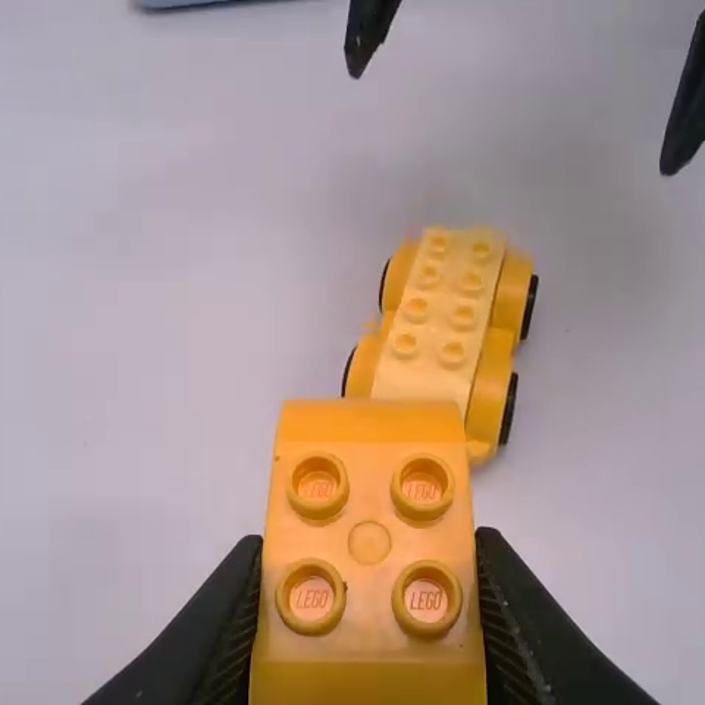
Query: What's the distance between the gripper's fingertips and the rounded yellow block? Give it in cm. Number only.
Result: 1.0
